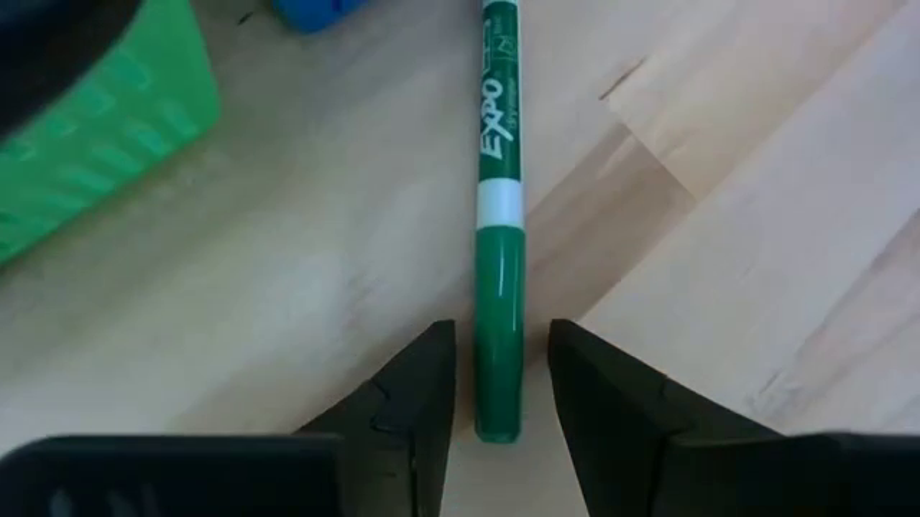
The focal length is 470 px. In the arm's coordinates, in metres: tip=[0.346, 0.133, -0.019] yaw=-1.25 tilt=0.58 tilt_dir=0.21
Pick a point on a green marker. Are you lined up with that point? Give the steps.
Green marker: at (499, 216)
Going straight down, the gripper lands at: (506, 344)
Gap right in the image ≈ -0.002 m
Gap up in the image ≈ 0.028 m
Image right, in the arm's axes = (cos(yaw), sin(yaw)) = (cos(-1.25), sin(-1.25)) = (0.315, -0.949)
Image up, in the arm's axes = (-sin(yaw), cos(yaw)) = (0.949, 0.315)
Move = gap right × image right + gap up × image up = -0.002 × (0.315, -0.949) + 0.028 × (0.949, 0.315) = (0.026, 0.011) m
New position = tip + move = (0.346, 0.133) + (0.026, 0.011) = (0.372, 0.144) m
Distance to move = √(0.026² + 0.011²) = 0.028 m
Lined up (within 0.02 m)? 0.028 ≥ 0.02, so no
